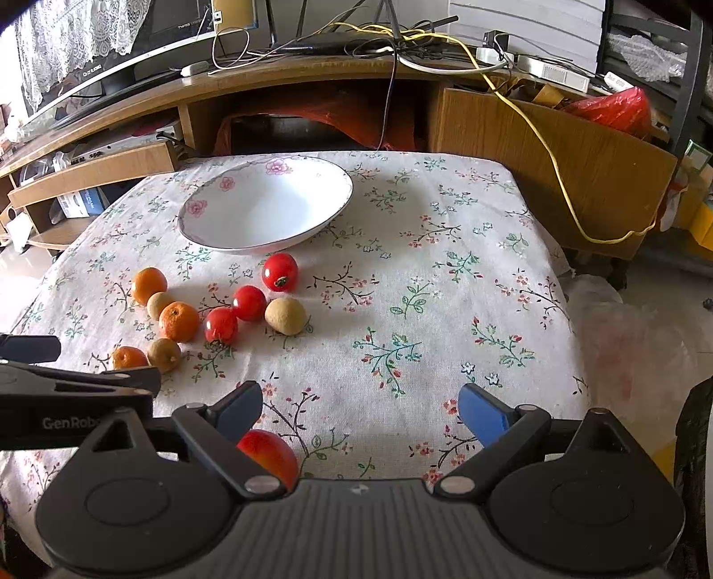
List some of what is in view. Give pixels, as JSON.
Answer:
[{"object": "red-yellow fruit", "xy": [270, 452]}]

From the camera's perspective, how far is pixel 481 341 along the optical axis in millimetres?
230

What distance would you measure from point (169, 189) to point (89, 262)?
171mm

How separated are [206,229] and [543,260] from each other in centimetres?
33.8

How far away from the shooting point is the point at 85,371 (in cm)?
21.4

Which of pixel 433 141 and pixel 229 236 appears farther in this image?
pixel 433 141

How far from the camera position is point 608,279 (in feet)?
2.082

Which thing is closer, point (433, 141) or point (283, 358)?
point (283, 358)

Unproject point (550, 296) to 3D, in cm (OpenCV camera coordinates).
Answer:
(16.0, -1.1, 24.6)

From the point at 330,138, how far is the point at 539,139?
0.343 meters

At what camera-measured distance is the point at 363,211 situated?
34.7cm

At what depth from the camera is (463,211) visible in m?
0.337

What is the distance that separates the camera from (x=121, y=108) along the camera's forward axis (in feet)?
1.242

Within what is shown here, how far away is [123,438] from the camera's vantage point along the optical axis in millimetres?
67

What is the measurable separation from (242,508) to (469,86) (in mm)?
523

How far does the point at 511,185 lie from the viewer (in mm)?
370

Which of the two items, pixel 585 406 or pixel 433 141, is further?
pixel 433 141

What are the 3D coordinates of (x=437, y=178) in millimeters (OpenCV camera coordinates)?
(99, -165, 388)
